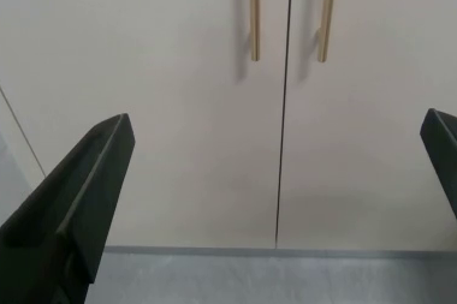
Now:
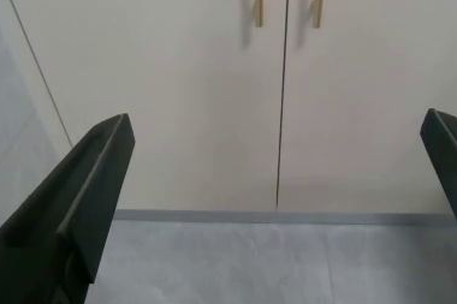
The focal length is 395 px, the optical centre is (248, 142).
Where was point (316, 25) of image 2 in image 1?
[322, 59]
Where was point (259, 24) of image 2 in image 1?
[255, 56]
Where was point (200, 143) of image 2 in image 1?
[191, 180]
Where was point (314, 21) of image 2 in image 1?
[319, 53]
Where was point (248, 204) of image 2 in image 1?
[245, 241]
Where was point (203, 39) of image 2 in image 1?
[192, 71]
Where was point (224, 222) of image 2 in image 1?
[219, 256]
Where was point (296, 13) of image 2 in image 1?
[298, 43]
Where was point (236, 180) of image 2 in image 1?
[231, 217]
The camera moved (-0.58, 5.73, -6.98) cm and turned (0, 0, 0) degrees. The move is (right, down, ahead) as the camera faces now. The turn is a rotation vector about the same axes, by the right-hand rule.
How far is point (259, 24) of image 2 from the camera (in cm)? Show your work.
Same point in image 1: (255, 56)
Lens distortion: small
Without the rotation = (255, 56) rotated by (0, 0, 0) degrees = (255, 56)
Shift in y = 56 - 24 = 32 px
Pixels from centre = 56 - 142 = -86 px
Depth = (focal length · move down - pixels from centre · move ahead) / shift = (395 · 5.73 - (-86) · (-6.98)) / 32 = (2263.35 - 600.28) / 32 = 1663.07 / 32 = 52.0 cm
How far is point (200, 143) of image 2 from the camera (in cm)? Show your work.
Same point in image 1: (191, 180)
Lens distortion: small
Without the rotation = (191, 180) rotated by (0, 0, 0) degrees = (191, 180)
Shift in y = 180 - 143 = 37 px
Pixels from centre = 180 - 142 = 38 px
Depth = (focal length · move down - pixels from centre · move ahead) / shift = (395 · 5.73 - 38 · (-6.98)) / 37 = (2263.35 - (-265.24)) / 37 = 2528.59 / 37 = 68.3 cm
